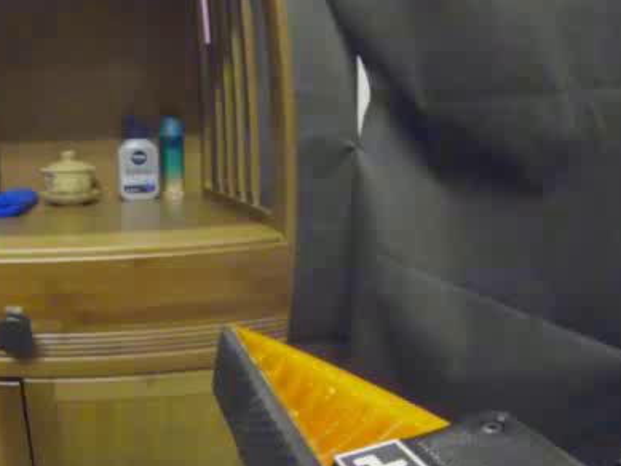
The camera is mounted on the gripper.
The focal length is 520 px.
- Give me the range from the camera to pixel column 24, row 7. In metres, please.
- about 0.631 metres
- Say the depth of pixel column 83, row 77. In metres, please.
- about 0.703 metres
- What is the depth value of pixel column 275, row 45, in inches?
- about 18.6 inches
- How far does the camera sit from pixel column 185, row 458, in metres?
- about 0.540 metres
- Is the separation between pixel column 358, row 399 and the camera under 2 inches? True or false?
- false
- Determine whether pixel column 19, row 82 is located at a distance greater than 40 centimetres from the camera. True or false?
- true
